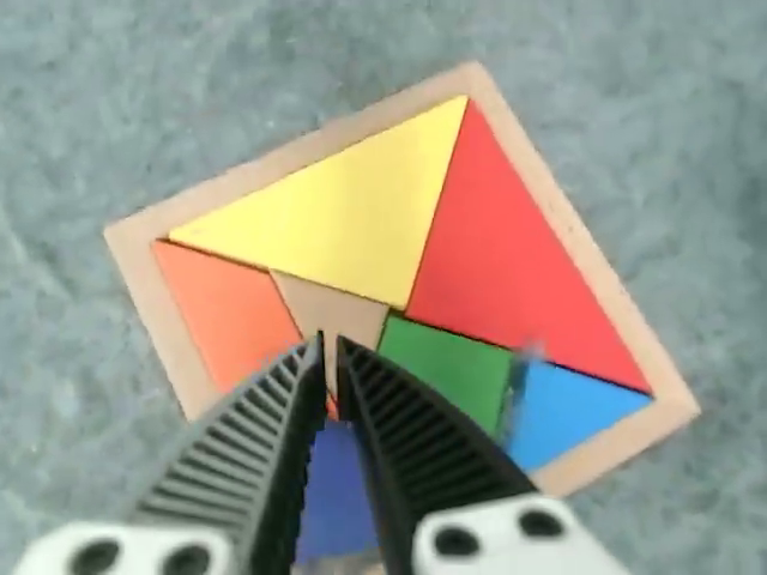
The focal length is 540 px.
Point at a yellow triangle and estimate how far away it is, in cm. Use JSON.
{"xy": [342, 224], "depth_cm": 15.2}
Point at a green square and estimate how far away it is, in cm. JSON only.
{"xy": [470, 370], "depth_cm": 14.2}
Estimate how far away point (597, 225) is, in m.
0.165
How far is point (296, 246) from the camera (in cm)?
15.0
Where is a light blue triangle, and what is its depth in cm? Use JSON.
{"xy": [566, 406], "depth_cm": 14.1}
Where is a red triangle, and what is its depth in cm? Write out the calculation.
Location: (499, 282)
Edges: (433, 325), (561, 245)
Size in the image = √((561 - 433)² + (325 - 245)²) = 151 px
Physical size ≈ 4.3 cm
Distance from the camera = focal length × physical size / size in the image = 540 × 4.3 / 151 = 15.4 cm
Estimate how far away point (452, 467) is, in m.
0.088
